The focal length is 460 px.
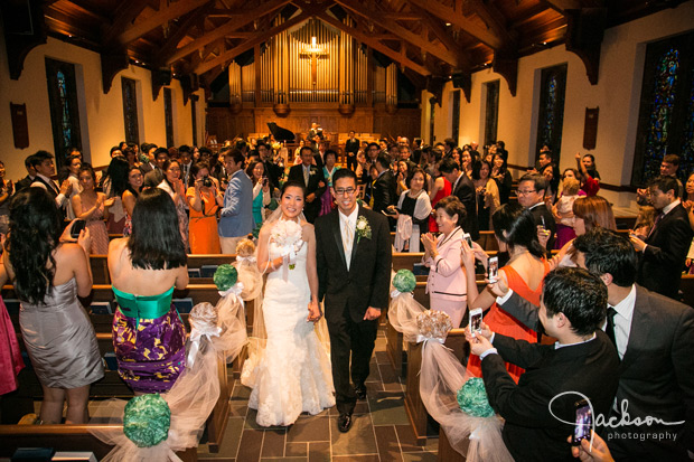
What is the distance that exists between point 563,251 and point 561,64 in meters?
7.85

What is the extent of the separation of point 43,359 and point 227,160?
2872 millimetres

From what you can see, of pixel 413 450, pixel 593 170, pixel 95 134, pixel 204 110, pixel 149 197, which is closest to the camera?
pixel 149 197

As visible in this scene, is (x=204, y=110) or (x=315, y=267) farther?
(x=204, y=110)

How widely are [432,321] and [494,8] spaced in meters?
10.4

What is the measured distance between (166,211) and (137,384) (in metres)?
0.99

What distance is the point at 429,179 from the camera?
655cm

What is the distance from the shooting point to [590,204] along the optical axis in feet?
10.8

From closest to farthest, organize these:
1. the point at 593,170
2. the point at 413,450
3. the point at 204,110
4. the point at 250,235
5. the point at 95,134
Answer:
the point at 413,450
the point at 250,235
the point at 593,170
the point at 95,134
the point at 204,110

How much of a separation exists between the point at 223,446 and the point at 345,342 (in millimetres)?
1035

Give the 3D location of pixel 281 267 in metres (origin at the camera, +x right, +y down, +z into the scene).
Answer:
(-0.45, 0.25, 3.12)

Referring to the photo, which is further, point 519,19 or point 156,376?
point 519,19

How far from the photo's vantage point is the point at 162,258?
240 centimetres

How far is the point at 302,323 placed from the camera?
3172 mm

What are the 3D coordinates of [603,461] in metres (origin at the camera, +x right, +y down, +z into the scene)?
(0.83, 0.74, 1.47)

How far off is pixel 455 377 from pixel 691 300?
2.99 metres

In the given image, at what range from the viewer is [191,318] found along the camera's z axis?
2656mm

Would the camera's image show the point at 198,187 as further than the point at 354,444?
Yes

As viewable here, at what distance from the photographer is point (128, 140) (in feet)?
39.1

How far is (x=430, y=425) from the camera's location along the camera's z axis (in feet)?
10.1

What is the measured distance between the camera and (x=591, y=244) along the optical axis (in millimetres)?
1977

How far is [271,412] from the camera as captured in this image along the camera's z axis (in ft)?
10.2

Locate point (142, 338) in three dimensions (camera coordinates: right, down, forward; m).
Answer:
(-1.10, 0.58, 2.45)
